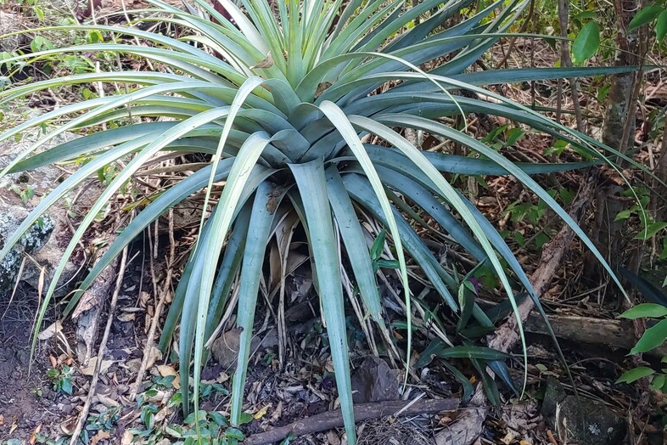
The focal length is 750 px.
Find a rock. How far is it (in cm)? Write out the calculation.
Pixel: (582, 417)
Edge pixels: (544, 397), (623, 441)
Apparent span = sqrt((623 - 544)^2 + (441 - 397)^2) = 90 px
Actual span: about 19.6 cm
Depth = focal length * actual span / apparent span = 750 * 19.6 / 90 = 163.3 cm
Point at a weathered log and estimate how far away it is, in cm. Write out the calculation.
Pixel: (360, 417)
Edge pixels: (242, 443), (457, 398)
Apparent span = sqrt((457 - 242)^2 + (443 - 398)^2) = 220 px
Actual span: about 47.7 cm
Depth = focal length * actual span / apparent span = 750 * 47.7 / 220 = 162.6 cm
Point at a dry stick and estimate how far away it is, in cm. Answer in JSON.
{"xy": [91, 393], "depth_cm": 166.7}
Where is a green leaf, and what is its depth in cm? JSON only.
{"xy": [329, 288], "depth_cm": 141.7}
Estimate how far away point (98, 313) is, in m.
1.837
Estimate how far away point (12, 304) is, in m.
1.795
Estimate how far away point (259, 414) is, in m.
1.659
